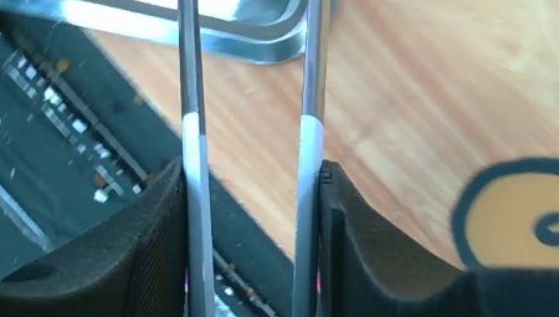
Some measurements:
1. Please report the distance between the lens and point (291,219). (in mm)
around 311 millimetres
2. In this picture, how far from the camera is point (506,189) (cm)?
around 29.8 centimetres
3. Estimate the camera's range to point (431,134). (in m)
around 0.295 metres
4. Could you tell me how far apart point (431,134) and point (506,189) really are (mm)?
around 52 millimetres
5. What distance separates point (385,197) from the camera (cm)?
around 30.4 centimetres
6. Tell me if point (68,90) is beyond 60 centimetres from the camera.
no
